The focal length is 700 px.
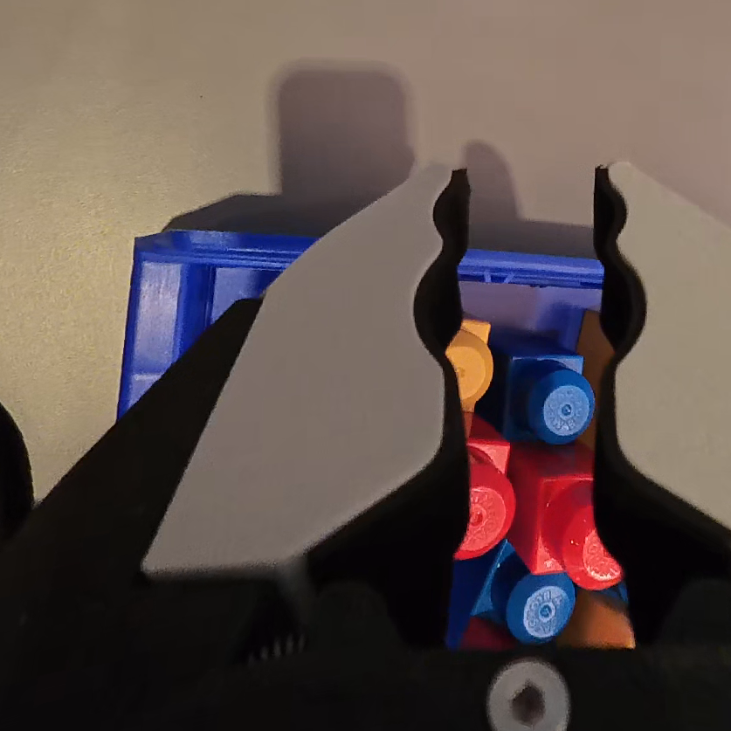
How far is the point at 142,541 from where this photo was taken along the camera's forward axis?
7.7cm

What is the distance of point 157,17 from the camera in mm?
256

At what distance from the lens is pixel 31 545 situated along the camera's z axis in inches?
3.12

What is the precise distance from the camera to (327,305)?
0.10 metres

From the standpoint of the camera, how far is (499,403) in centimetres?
26.8

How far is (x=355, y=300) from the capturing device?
0.10 m
